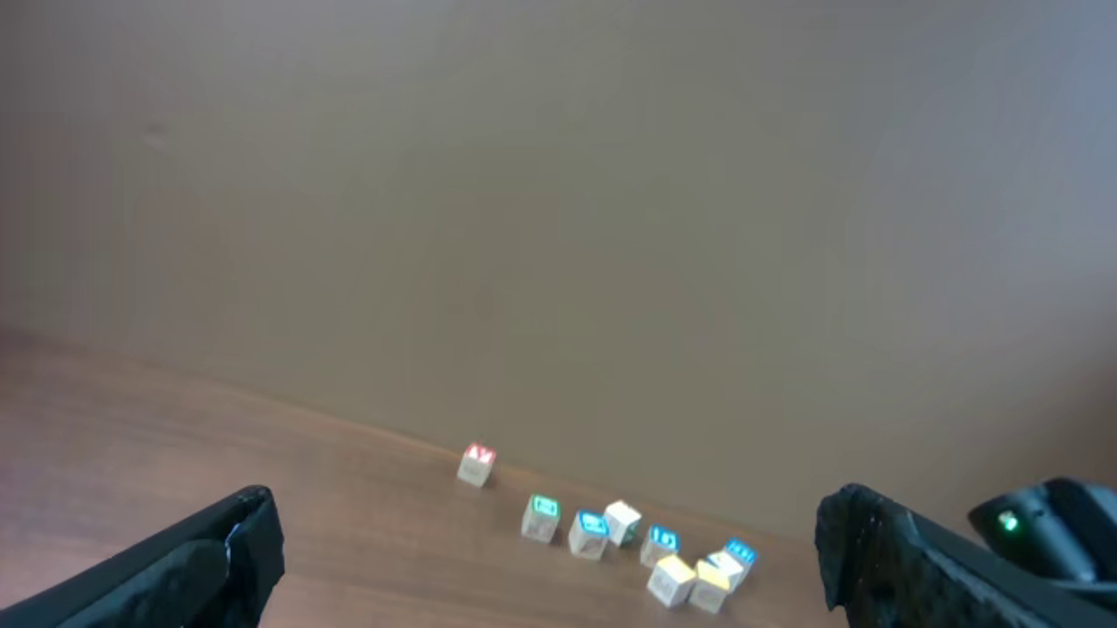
- Wider than 3.1 inches? I mean the cube at (672, 578). Yes or no?
- no
- How far does the camera sit from the cube at (672, 578) (inches)?
- 20.8 inches
